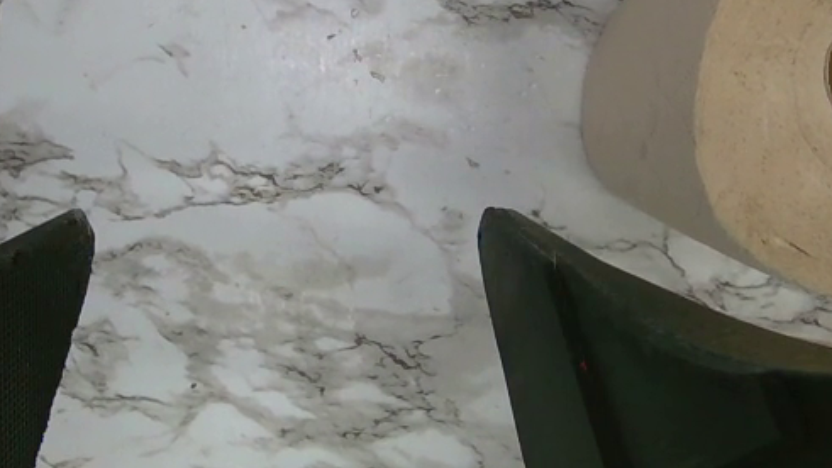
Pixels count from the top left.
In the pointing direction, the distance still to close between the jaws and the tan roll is 3.3 cm.
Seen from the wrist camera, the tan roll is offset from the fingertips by 10.8 cm to the right.
